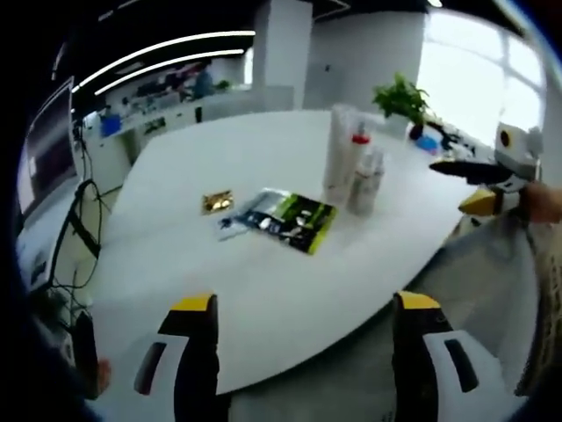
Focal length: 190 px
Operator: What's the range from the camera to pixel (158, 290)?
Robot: 19.1 centimeters
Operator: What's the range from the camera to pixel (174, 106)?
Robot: 198.1 centimeters
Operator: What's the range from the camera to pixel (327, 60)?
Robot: 232.0 centimeters
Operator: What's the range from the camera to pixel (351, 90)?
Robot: 231.0 centimeters
